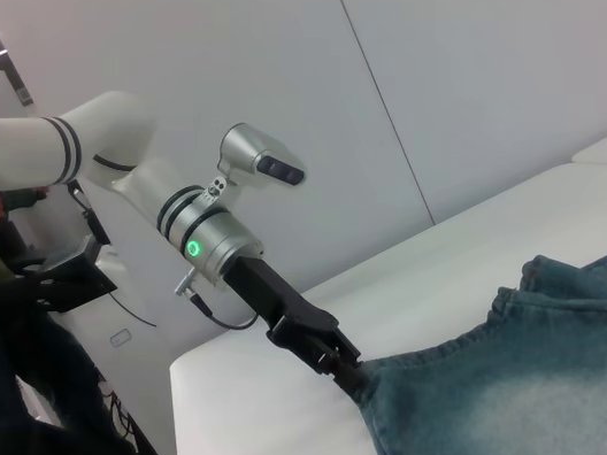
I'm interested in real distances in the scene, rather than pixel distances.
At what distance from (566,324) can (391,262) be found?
36.8cm

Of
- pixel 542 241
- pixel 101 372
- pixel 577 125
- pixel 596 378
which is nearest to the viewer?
pixel 596 378

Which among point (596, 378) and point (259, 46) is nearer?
point (596, 378)

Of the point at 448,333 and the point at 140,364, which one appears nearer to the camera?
the point at 448,333

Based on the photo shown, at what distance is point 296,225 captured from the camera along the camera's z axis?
92.8 cm

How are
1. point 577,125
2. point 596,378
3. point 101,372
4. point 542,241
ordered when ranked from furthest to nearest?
1. point 101,372
2. point 577,125
3. point 542,241
4. point 596,378

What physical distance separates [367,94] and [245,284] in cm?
43.2

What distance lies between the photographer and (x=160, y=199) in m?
0.62

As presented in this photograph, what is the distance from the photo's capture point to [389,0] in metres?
0.90

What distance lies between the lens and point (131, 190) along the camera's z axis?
2.107 feet

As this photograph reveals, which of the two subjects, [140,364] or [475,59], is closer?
[475,59]

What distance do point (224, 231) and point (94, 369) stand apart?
130.9 cm

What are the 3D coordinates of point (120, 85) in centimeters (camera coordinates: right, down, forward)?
(-22.2, -17.2, 84.8)

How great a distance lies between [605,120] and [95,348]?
1.32m

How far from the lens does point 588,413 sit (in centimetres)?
42.3

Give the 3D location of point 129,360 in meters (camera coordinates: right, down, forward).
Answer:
(-0.443, 0.338, 1.787)

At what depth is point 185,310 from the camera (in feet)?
2.98

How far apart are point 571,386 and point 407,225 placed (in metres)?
0.52

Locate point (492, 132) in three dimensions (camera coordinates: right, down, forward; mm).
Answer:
(263, -132, 966)

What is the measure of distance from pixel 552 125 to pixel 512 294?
48.7 cm

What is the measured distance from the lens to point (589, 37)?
3.191 ft

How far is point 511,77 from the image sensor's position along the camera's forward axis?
0.96 m

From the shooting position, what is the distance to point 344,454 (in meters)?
0.50
